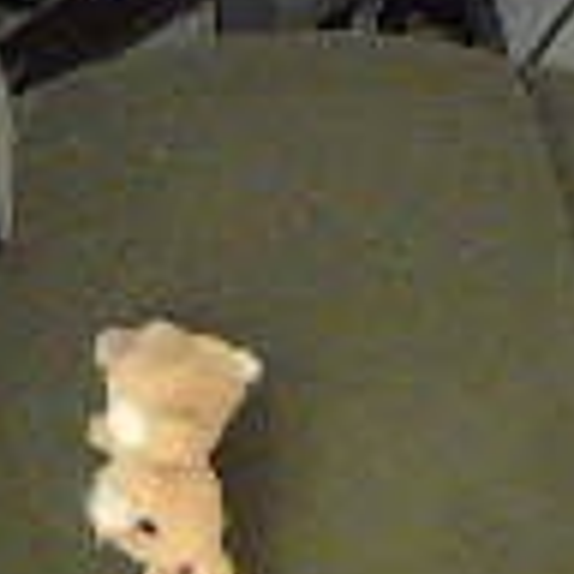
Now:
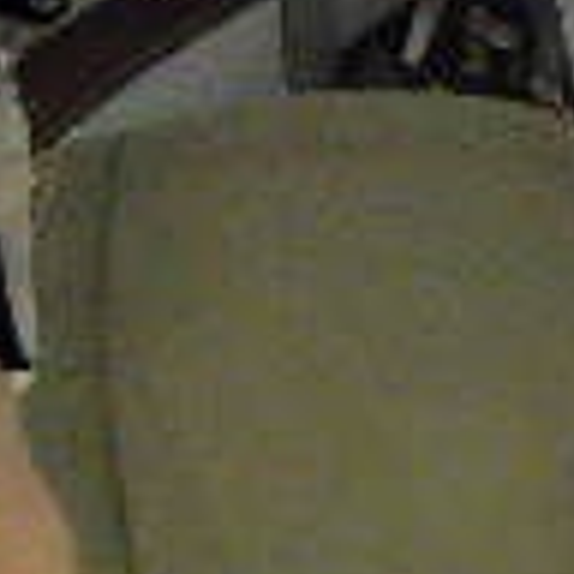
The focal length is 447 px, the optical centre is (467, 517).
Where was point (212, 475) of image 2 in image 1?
[67, 497]
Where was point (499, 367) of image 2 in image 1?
[431, 333]
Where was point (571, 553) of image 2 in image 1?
[539, 564]
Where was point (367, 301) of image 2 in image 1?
[256, 259]
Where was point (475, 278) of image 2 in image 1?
[395, 225]
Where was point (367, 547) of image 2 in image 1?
out of view
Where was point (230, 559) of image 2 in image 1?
out of view
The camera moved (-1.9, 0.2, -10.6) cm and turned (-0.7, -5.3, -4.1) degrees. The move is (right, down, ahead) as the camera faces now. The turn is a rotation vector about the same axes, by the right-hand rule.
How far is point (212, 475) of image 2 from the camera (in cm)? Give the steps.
Same point in image 1: (67, 497)
Lens distortion: too large to triangulate
Depth ≈ 37.6 cm
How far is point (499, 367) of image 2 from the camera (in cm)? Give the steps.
Same point in image 1: (431, 333)
Lens distortion: too large to triangulate
Depth ≈ 44.4 cm
